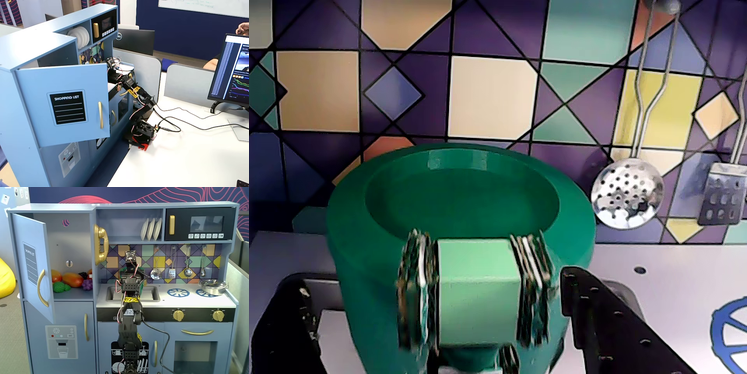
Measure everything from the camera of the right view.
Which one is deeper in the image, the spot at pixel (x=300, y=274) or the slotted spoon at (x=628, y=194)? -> The slotted spoon at (x=628, y=194).
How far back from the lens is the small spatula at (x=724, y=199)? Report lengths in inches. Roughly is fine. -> 15 in.
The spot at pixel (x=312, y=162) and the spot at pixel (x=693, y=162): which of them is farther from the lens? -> The spot at pixel (x=693, y=162).
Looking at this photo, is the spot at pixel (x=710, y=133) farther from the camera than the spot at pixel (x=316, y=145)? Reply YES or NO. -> YES.
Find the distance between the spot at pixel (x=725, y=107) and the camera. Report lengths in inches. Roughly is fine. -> 14 in.
